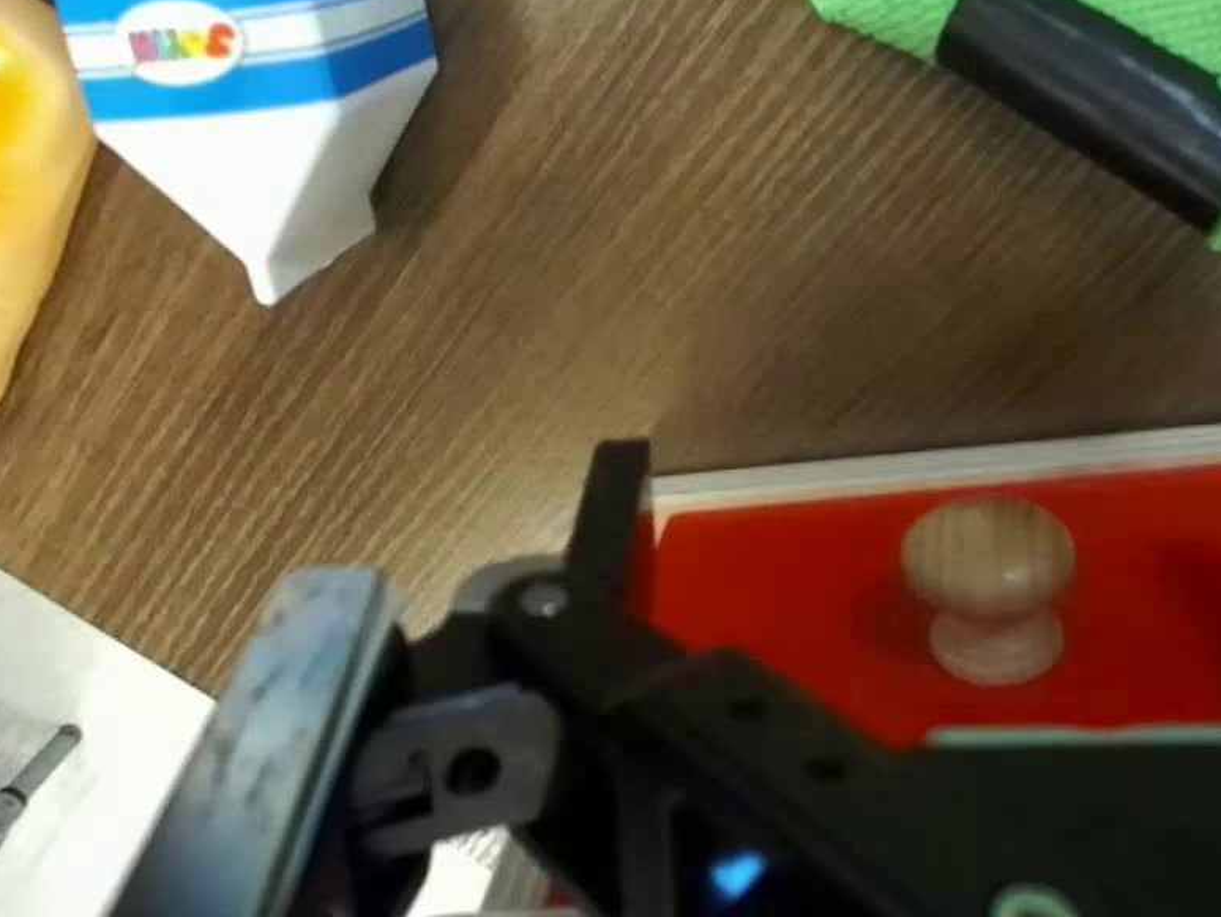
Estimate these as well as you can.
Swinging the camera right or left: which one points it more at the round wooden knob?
right
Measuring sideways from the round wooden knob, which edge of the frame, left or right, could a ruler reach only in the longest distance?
left
